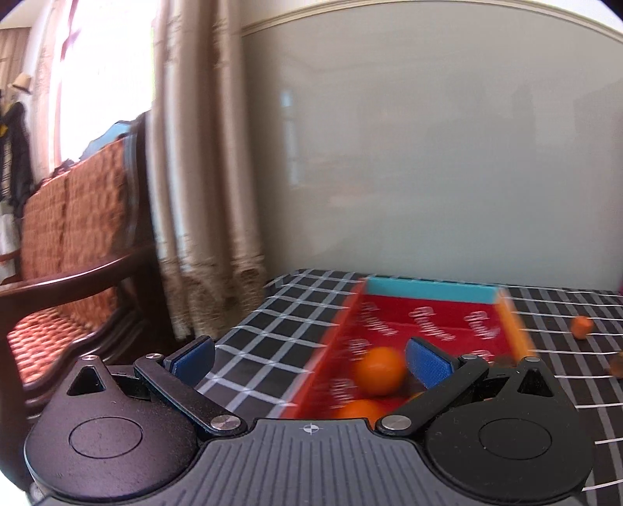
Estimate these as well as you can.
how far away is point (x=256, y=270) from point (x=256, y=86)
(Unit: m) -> 0.399 m
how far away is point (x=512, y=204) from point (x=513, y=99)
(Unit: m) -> 0.194 m
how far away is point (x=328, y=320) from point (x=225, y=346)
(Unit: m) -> 0.135 m
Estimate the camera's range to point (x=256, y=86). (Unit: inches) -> 20.9 in
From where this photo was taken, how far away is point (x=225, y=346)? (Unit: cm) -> 32.6 cm
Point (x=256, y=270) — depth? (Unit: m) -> 0.586 m
